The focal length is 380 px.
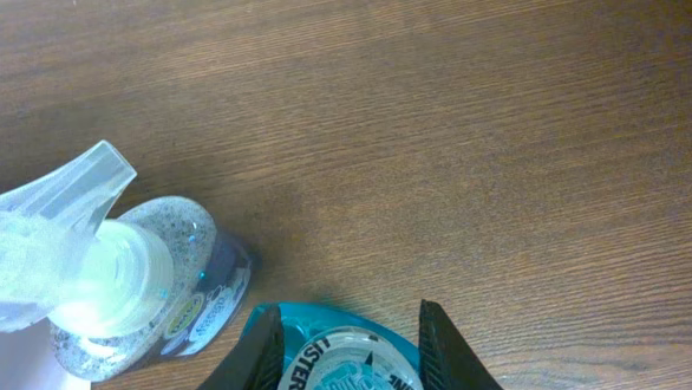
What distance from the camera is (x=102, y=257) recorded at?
12.5cm

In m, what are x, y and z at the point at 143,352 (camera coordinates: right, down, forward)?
(-0.083, 0.065, 0.155)

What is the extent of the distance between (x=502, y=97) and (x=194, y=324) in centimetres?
26.7

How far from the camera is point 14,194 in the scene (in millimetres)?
99

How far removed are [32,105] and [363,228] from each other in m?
0.283

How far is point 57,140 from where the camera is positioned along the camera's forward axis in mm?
288

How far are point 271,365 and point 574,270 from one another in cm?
24.8

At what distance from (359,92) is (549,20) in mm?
176

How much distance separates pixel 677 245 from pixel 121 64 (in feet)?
1.438

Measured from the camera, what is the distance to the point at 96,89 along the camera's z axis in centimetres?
30.2

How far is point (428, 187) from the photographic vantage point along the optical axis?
277 millimetres

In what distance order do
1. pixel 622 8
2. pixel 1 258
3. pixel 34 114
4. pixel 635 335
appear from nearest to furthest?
pixel 1 258
pixel 635 335
pixel 34 114
pixel 622 8

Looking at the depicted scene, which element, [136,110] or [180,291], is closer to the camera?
[180,291]

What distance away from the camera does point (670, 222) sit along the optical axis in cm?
27.0

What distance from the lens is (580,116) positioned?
29.6 centimetres

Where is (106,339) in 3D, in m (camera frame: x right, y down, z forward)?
(-0.092, 0.056, 0.145)

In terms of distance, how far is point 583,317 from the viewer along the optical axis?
9.85 inches

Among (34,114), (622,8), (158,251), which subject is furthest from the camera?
(622,8)

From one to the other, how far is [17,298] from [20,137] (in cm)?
26.5

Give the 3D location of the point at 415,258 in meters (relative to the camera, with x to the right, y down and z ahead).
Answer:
(0.046, 0.043, 0.261)

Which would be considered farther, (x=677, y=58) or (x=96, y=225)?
(x=677, y=58)

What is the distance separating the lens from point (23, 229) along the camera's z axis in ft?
0.316
